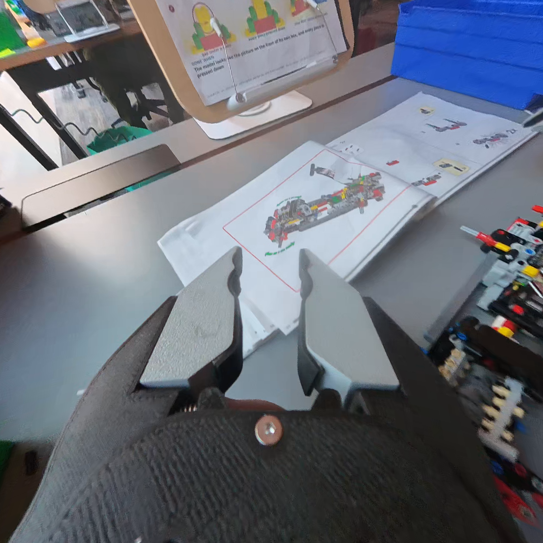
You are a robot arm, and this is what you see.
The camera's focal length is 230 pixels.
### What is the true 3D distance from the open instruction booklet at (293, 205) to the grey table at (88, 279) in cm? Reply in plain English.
Estimated: 25.9 cm.

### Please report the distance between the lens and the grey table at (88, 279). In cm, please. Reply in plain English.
The depth is 26.8 cm.

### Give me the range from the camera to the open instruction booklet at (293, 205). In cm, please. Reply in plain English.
The camera is 27.9 cm from the open instruction booklet at (293, 205).

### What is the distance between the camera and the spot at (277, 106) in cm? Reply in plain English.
It's 46.7 cm away.

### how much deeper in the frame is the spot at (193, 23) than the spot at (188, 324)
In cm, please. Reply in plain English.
I'd say 21.2 cm.

